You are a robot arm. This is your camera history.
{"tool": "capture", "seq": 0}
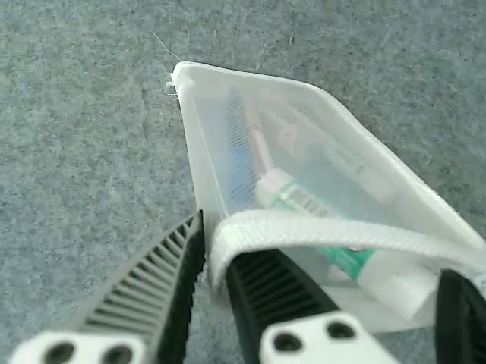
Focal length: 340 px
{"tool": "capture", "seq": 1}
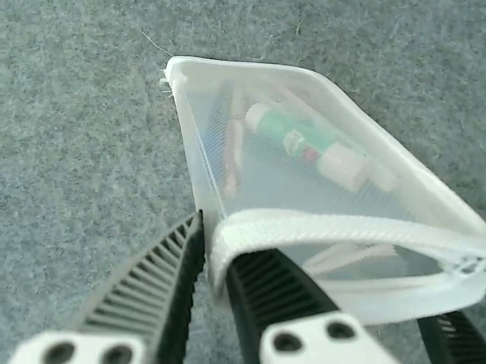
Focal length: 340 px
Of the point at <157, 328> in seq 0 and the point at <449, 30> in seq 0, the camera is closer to the point at <157, 328> in seq 0.
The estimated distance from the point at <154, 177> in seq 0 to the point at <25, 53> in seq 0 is fourteen centimetres.
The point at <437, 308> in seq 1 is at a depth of thirteen centimetres.
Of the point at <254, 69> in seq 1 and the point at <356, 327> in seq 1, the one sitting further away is the point at <254, 69> in seq 1.
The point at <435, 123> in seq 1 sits twenty-seven centimetres from the camera.
